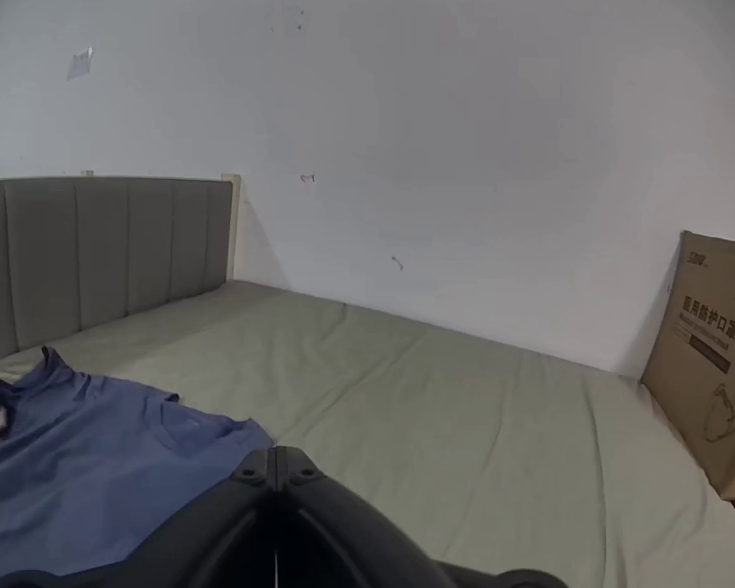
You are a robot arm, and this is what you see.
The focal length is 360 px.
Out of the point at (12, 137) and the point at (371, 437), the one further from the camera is the point at (12, 137).
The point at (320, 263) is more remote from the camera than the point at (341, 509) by 110.1 cm.
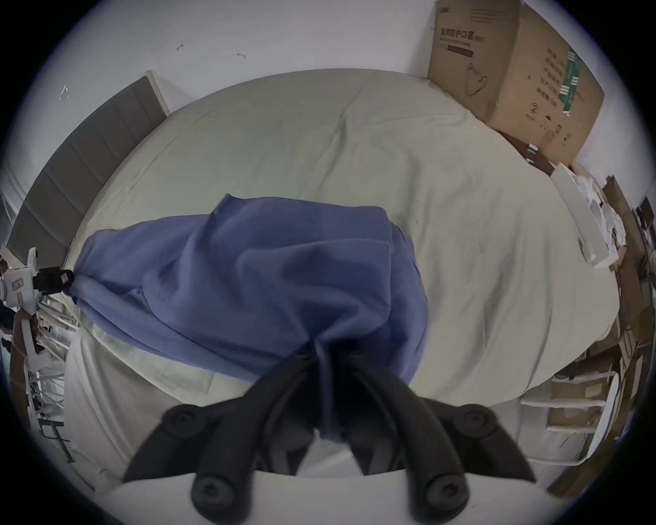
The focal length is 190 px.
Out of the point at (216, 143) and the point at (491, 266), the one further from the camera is the point at (216, 143).
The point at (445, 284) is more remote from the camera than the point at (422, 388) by 3.5 cm.
